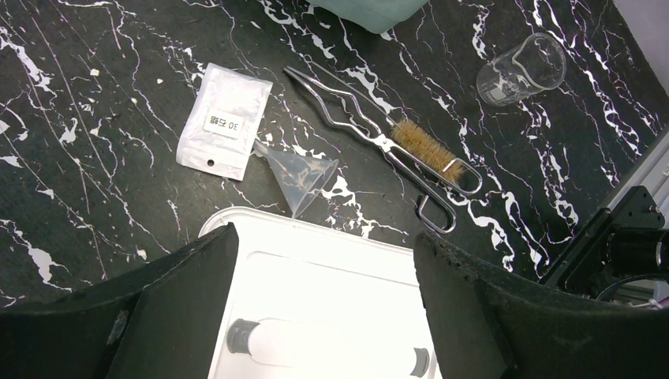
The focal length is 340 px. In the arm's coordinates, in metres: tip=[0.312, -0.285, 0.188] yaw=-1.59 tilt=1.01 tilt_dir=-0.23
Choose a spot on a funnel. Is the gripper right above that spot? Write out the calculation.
Funnel: at (303, 173)
Going straight down, the gripper lands at: (267, 230)
Gap right in the image ≈ 0.032 m
Gap up in the image ≈ 0.053 m
Image right, in the arm's axes = (cos(yaw), sin(yaw)) = (cos(-1.59), sin(-1.59)) = (-0.019, -1.000)
Image up, in the arm's axes = (-sin(yaw), cos(yaw)) = (1.000, -0.019)
Move = gap right × image right + gap up × image up = 0.032 × (-0.019, -1.000) + 0.053 × (1.000, -0.019) = (0.052, -0.033) m
Goal = tip + move = (0.312, -0.285) + (0.052, -0.033) = (0.364, -0.318) m
Distance to move = √(0.052² + (-0.033)²) = 0.062 m
Lined up (within 0.02 m)? 0.062 ≥ 0.02, so no
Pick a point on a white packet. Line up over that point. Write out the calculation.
White packet: at (219, 132)
Going straight down, the gripper lands at: (267, 230)
Gap right in the image ≈ -0.044 m
Gap up in the image ≈ 0.083 m
Image right, in the arm's axes = (cos(yaw), sin(yaw)) = (cos(-1.59), sin(-1.59)) = (-0.019, -1.000)
Image up, in the arm's axes = (-sin(yaw), cos(yaw)) = (1.000, -0.019)
Move = gap right × image right + gap up × image up = -0.044 × (-0.019, -1.000) + 0.083 × (1.000, -0.019) = (0.084, 0.042) m
Goal = tip + move = (0.312, -0.285) + (0.084, 0.042) = (0.396, -0.243) m
Distance to move = √(0.084² + 0.042²) = 0.094 m
Lined up already (within 0.02 m)? 0.094 ≥ 0.02, so no
